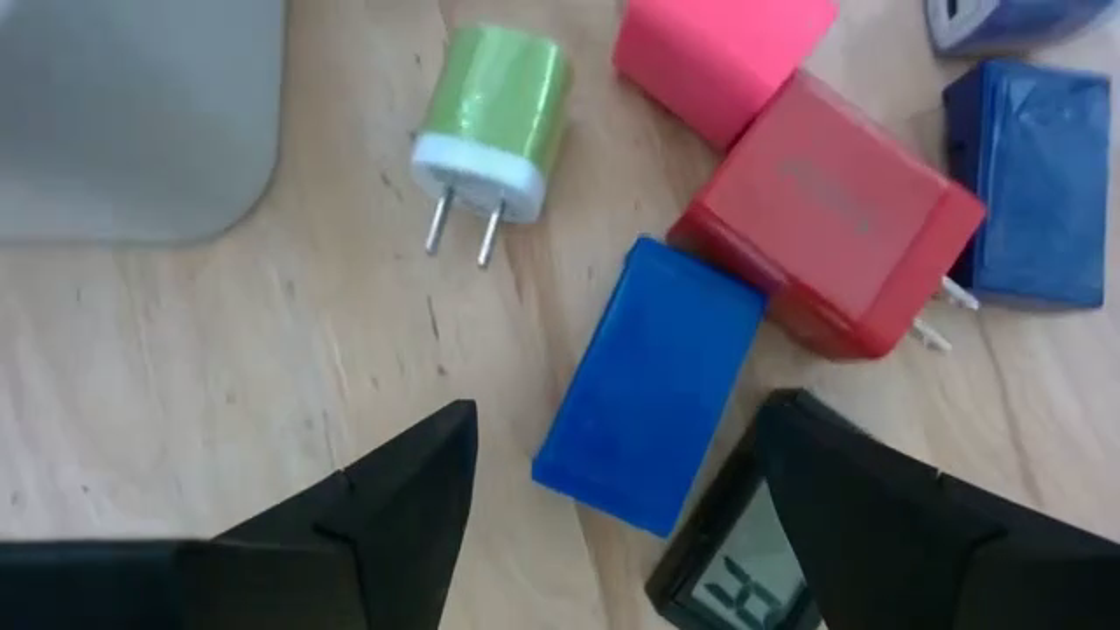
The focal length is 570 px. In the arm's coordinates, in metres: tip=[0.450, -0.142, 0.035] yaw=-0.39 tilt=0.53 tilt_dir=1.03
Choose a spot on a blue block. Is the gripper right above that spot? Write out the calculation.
Blue block: pixel (646, 385)
Going straight down, the gripper lands at: (601, 419)
Gap right in the picture ≈ 0.011 m
Gap up in the picture ≈ 0.008 m
Picture right, in the arm's axes = (cos(yaw), sin(yaw)) = (cos(-0.39), sin(-0.39)) = (0.925, -0.380)
Picture up, in the arm's axes = (-sin(yaw), cos(yaw)) = (0.380, 0.925)
Move = gap right · picture right + gap up · picture up = 0.011 · (0.925, -0.380) + 0.008 · (0.380, 0.925) = (0.013, 0.003) m
Target = tip + move = (0.450, -0.142) + (0.013, 0.003) = (0.463, -0.139) m
Distance to move = √(0.013² + 0.003²) = 0.013 m
Lined up (within 0.02 m)? 0.013 < 0.02, so yes
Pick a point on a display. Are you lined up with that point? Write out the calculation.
Display: pixel (735, 587)
Going straight down, the gripper lands at: (601, 419)
Gap right in the picture ≈ 0.031 m
Gap up in the picture ≈ -0.038 m
Picture right, in the arm's axes = (cos(yaw), sin(yaw)) = (cos(-0.39), sin(-0.39)) = (0.925, -0.380)
Picture up, in the arm's axes = (-sin(yaw), cos(yaw)) = (0.380, 0.925)
Move = gap right · picture right + gap up · picture up = 0.031 · (0.925, -0.380) + (-0.038) · (0.380, 0.925) = (0.014, -0.047) m
Target = tip + move = (0.450, -0.142) + (0.014, -0.047) = (0.464, -0.189) m
Distance to move = √(0.014² + (-0.047)²) = 0.049 m
Lined up (within 0.02 m)? 0.049 ≥ 0.02, so no
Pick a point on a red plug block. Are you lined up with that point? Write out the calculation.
Red plug block: pixel (832, 209)
Going straight down, the gripper lands at: (601, 419)
Gap right in the picture ≈ 0.050 m
Gap up in the picture ≈ 0.046 m
Picture right, in the arm's axes = (cos(yaw), sin(yaw)) = (cos(-0.39), sin(-0.39)) = (0.925, -0.380)
Picture up, in the arm's axes = (-sin(yaw), cos(yaw)) = (0.380, 0.925)
Move = gap right · picture right + gap up · picture up = 0.050 · (0.925, -0.380) + 0.046 · (0.380, 0.925) = (0.064, 0.024) m
Target = tip + move = (0.450, -0.142) + (0.064, 0.024) = (0.514, -0.118) m
Distance to move = √(0.064² + 0.024²) = 0.068 m
Lined up (within 0.02 m)? 0.068 ≥ 0.02, so no
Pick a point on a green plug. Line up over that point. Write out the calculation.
Green plug: pixel (496, 119)
Going straight down, the gripper lands at: (601, 419)
Gap right in the picture ≈ -0.025 m
Gap up in the picture ≈ 0.062 m
Picture right, in the arm's axes = (cos(yaw), sin(yaw)) = (cos(-0.39), sin(-0.39)) = (0.925, -0.380)
Picture up, in the arm's axes = (-sin(yaw), cos(yaw)) = (0.380, 0.925)
Move = gap right · picture right + gap up · picture up = -0.025 · (0.925, -0.380) + 0.062 · (0.380, 0.925) = (0.000, 0.067) m
Target = tip + move = (0.450, -0.142) + (0.000, 0.067) = (0.450, -0.075) m
Distance to move = √(0.000² + 0.067²) = 0.067 m
Lined up before moving (within 0.02 m)? 0.067 ≥ 0.02, so no
